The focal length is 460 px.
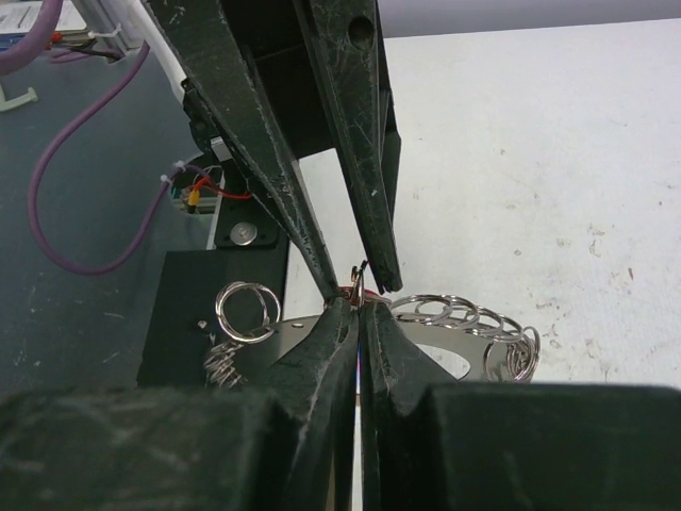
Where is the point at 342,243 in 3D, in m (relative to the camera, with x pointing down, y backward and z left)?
(-0.013, -0.500, -0.002)

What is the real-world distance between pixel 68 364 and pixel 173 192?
21.6 cm

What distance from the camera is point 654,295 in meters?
0.42

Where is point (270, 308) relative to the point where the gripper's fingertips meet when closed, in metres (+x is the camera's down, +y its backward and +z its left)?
(0.035, -0.319, 0.075)

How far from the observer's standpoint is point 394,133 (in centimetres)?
19.5

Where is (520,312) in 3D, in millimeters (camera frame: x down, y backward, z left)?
(55, -435, -174)

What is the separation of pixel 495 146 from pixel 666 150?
0.638ft

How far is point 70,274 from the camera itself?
0.53 meters

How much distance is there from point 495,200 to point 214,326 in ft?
1.07

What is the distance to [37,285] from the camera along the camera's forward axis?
0.52 metres

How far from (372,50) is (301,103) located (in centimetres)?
4.8

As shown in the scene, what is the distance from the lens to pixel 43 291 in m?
0.52

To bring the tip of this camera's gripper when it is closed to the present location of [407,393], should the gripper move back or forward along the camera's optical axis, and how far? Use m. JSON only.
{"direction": "back", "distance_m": 0.074}

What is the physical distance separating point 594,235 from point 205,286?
40.9 centimetres

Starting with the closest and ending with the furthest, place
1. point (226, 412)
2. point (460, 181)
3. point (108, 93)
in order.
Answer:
point (226, 412), point (460, 181), point (108, 93)

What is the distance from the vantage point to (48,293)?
515 mm

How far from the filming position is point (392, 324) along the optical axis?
0.382 feet

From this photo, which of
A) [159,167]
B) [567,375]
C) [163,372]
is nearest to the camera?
[567,375]

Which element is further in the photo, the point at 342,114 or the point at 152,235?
the point at 152,235

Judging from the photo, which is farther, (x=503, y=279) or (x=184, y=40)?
(x=503, y=279)

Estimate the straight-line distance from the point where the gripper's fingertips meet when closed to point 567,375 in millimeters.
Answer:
332

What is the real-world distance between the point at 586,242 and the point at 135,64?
2.095ft

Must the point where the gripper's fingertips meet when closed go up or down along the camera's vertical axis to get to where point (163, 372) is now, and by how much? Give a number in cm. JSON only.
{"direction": "down", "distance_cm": 9.3}

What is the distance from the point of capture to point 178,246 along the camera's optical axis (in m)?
0.53

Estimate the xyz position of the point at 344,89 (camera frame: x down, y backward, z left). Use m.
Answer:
(-0.050, -0.139, -0.001)

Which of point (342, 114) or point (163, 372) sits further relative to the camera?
point (163, 372)

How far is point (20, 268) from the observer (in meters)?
0.54
